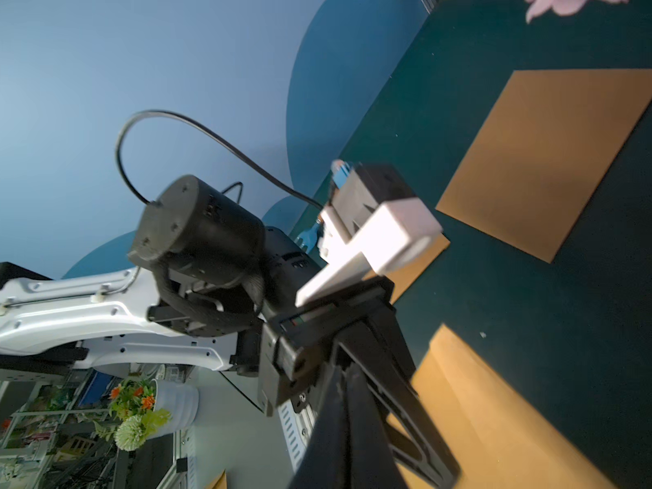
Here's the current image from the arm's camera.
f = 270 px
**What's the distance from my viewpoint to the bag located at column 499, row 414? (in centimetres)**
10.7 centimetres.

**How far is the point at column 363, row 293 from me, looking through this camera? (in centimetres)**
I'd say 18.6 centimetres.

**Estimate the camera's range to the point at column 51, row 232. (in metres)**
Its depth is about 0.599 metres.

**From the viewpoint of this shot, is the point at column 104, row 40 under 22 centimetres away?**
no

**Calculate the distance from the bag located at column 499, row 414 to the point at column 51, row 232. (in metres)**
0.806 metres

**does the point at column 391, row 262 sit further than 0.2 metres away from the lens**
no

